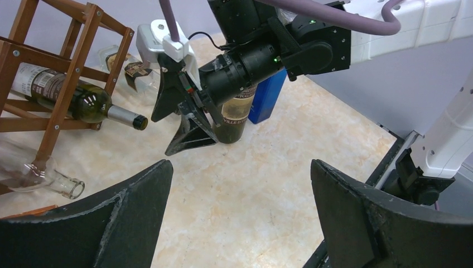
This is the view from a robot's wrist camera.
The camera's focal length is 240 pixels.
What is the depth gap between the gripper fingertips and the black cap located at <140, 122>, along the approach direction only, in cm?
Roughly 22.3 cm ahead of the tips.
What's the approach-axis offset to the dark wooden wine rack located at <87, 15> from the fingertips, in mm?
327 mm forward.
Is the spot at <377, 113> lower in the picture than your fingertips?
No.
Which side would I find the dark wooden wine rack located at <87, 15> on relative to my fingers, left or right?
Hmm, left.
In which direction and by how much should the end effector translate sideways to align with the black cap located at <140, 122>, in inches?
Roughly 7.4 in left.
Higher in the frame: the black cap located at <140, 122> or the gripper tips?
The black cap located at <140, 122> is higher in the frame.
